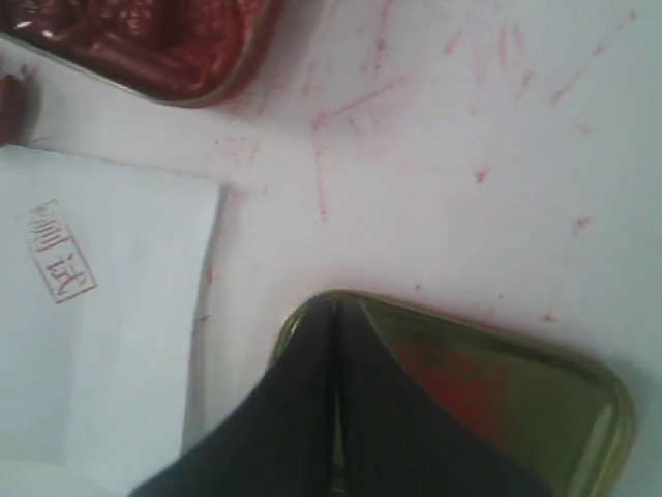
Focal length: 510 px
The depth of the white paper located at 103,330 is 8.4 in.
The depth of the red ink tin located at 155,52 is 7.2 in.
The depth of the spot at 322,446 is 3.6 in.
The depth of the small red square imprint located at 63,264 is 8.3 in.
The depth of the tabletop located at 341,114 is 7.3 in.
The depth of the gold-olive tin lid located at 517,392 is 7.2 in.
